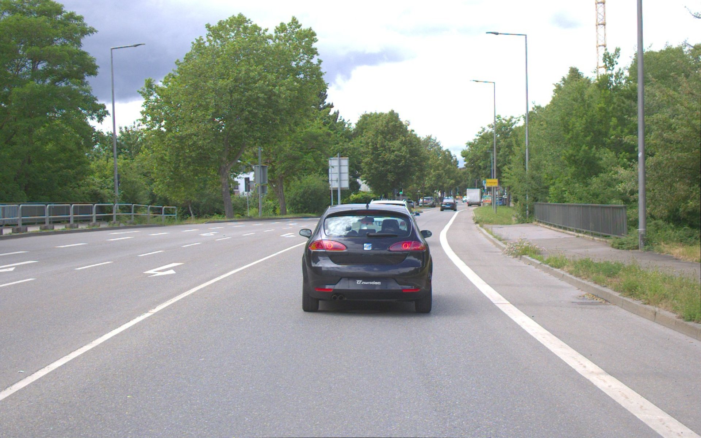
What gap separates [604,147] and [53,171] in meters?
27.6

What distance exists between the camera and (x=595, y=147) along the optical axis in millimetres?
57036

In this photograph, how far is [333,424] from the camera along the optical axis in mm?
8323

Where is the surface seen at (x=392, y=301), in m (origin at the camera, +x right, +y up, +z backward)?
(0.56, -1.09, -15.75)

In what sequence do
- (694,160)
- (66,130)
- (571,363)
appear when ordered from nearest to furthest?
(571,363) → (694,160) → (66,130)

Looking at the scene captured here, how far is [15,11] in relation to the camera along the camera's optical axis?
203 ft

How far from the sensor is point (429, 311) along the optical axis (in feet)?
53.4

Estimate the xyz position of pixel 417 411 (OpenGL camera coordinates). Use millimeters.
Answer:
(490, -1390, -8881)

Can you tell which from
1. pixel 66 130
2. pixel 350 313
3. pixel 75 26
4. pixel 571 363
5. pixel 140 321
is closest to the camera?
pixel 571 363

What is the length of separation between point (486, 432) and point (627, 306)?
32.2 ft

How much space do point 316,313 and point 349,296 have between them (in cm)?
57

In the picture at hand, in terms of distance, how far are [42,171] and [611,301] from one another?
48495 millimetres

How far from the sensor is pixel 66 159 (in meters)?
65.5

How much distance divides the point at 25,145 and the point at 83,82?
3.91 metres

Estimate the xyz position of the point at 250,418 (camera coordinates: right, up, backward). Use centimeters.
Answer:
(-66, -136, -842)

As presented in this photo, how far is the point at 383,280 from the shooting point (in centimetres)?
1555

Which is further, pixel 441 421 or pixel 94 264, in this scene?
pixel 94 264

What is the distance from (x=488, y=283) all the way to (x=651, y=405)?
12.5 m

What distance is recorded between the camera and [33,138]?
58.0m

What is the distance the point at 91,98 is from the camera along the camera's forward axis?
57.6 m

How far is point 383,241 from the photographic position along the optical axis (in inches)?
612

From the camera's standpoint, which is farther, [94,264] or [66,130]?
[66,130]

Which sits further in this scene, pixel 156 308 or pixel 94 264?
pixel 94 264
